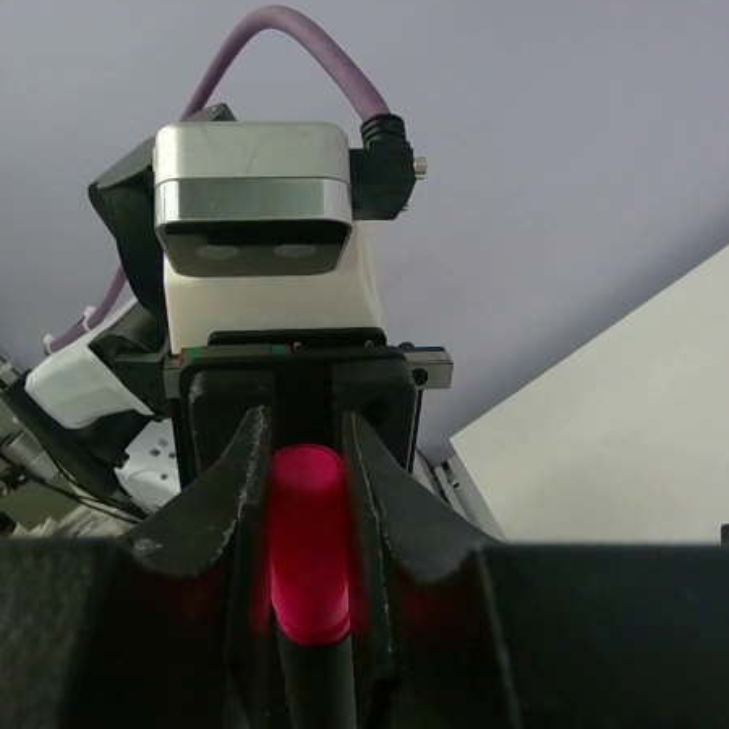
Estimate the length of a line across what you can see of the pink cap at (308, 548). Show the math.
Actual span ~ 3.7 cm
Edges: (305, 445), (311, 643)
Span in the image = sqrt((311 - 305)**2 + (643 - 445)**2) = 198 px
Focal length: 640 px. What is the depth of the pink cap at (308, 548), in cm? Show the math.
Distance from the camera = focal length * actual span / span in the image = 640 * 3.7 / 198 = 12.0 cm
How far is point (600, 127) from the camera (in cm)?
66.1
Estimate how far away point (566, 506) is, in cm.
53.3
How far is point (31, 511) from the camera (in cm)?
127.3
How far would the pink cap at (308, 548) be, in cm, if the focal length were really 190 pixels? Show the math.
Distance from the camera = focal length * actual span / span in the image = 190 * 3.7 / 198 = 3.6 cm
